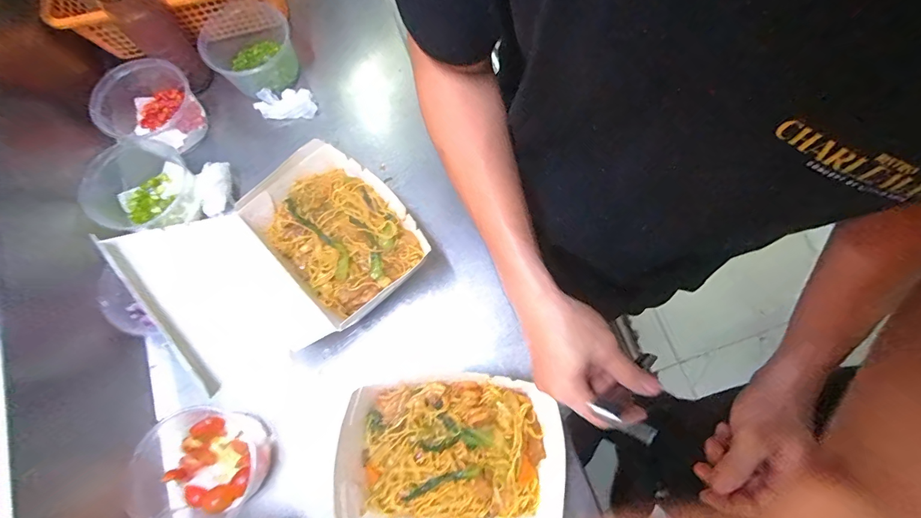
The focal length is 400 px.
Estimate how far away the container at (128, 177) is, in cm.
49.9
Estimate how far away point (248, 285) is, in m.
0.37
